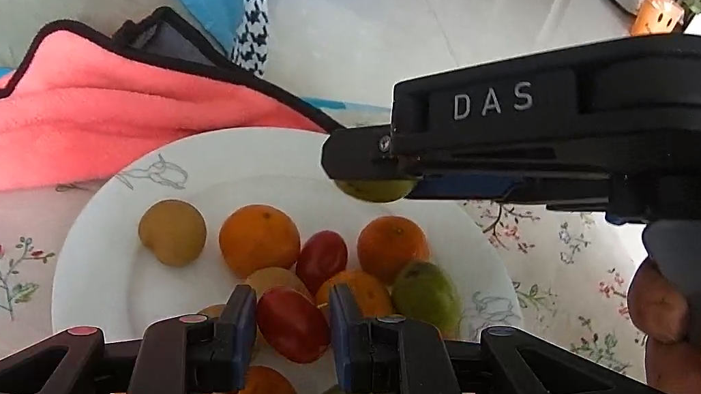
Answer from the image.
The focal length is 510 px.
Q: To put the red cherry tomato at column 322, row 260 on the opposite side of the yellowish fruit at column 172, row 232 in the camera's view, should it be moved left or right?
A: Left
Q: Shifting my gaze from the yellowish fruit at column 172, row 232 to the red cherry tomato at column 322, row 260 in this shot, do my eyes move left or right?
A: Right
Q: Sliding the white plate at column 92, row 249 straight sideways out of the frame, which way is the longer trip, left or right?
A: Right
